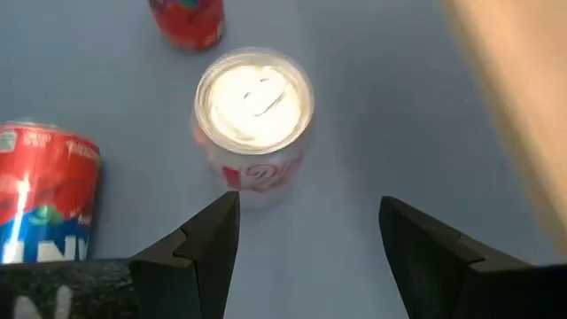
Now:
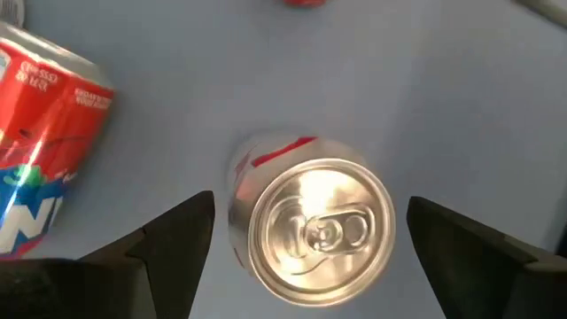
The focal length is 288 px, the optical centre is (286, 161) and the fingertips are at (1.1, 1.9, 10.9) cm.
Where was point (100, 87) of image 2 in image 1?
[84, 140]
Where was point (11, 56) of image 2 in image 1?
[17, 132]
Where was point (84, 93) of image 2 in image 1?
[73, 144]
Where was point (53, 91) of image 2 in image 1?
[50, 146]
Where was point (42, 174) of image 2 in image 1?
[58, 211]
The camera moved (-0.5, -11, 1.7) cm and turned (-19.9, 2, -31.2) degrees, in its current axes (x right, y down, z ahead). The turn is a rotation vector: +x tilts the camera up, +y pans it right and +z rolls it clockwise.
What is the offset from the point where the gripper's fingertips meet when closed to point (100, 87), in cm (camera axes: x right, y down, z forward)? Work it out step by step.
Same point in image 1: (84, 140)
Lens distortion: small
With the camera's turn undone = (84, 140) rotated by (19.9, -2, 31.2) degrees = (111, -96)
Shift in y = -96 - 87 = -183 px
Pixels from centre = -96 - 161 = -257 px
Depth = (focal length * move down - pixels from centre * move ahead) / shift = (288 * (-11) - (-257) * 1.7) / (-183) = (-3168 - (-436.9)) / (-183) = -2731.1 / (-183) = 14.9 cm
Right of the camera: about -9.8 cm
Down from the camera: about -3.9 cm
From the fingertips = (right, down, depth) - fingertips = (-9.8, -3.9, 14.9) - (1.1, 1.9, 10.9) = (-10.9, -5.8, 4.0) cm
Between the fingers? no
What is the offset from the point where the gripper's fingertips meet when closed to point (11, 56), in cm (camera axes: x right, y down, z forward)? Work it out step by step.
Same point in image 1: (17, 132)
Lens distortion: small
With the camera's turn undone = (17, 132) rotated by (19.9, -2, 31.2) degrees = (36, -159)
Shift in y = -159 - 56 = -215 px
Pixels from centre = -159 - 161 = -320 px
Depth = (focal length * move down - pixels from centre * move ahead) / shift = (288 * (-11) - (-320) * 1.7) / (-215) = (-3168 - (-544)) / (-215) = -2624 / (-215) = 12.2 cm
Right of the camera: about -11.8 cm
Down from the camera: about -4.5 cm
From the fingertips = (right, down, depth) - fingertips = (-11.8, -4.5, 12.2) - (1.1, 1.9, 10.9) = (-12.9, -6.4, 1.3) cm
Between the fingers? no
